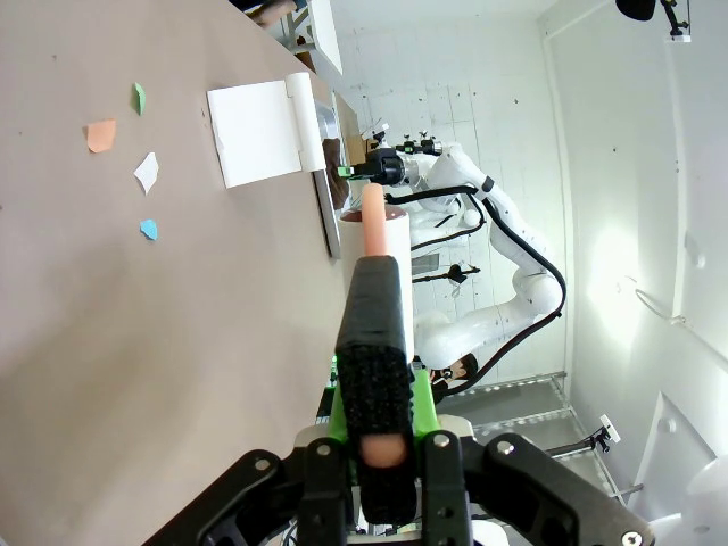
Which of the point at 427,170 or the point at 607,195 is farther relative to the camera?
the point at 607,195

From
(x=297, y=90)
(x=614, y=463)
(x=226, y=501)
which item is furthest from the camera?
(x=614, y=463)

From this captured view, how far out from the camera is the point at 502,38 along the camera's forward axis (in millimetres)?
3330

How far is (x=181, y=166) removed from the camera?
302 mm

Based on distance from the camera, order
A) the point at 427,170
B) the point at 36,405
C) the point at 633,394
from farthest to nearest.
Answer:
the point at 633,394
the point at 427,170
the point at 36,405

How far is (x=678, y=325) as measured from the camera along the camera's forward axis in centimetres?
207.6

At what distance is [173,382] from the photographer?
26.1 centimetres

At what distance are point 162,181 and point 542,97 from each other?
161.89 inches

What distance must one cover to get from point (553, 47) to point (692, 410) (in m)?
3.281

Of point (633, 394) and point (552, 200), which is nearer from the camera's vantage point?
point (633, 394)

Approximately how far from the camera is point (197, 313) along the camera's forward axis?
309 millimetres

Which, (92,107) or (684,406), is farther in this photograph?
(684,406)

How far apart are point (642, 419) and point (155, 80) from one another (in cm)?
334.0

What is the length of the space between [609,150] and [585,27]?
3.412 feet

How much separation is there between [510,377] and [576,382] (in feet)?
2.626

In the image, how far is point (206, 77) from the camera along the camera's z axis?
1.149 ft

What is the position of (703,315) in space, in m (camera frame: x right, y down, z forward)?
(1.913, 0.124, 1.821)

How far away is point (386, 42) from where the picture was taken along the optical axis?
350.6cm

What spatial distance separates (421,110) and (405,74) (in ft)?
1.316

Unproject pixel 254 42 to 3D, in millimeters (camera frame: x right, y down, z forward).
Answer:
(-171, -365, 502)

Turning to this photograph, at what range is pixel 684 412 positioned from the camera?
199.8cm

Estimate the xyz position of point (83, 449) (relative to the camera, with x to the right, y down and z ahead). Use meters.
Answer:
(-0.148, 0.080, 0.164)

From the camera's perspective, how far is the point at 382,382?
0.097 meters
